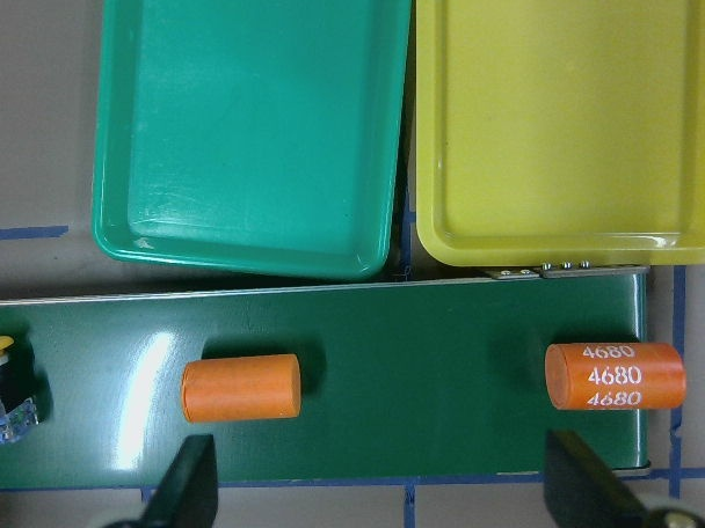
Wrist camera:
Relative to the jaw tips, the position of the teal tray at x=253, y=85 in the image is higher.
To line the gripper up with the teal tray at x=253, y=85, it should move 85 mm left and 165 mm up.
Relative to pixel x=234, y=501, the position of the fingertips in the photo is higher.
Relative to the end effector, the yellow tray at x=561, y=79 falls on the right.
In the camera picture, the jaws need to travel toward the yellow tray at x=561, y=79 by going up.
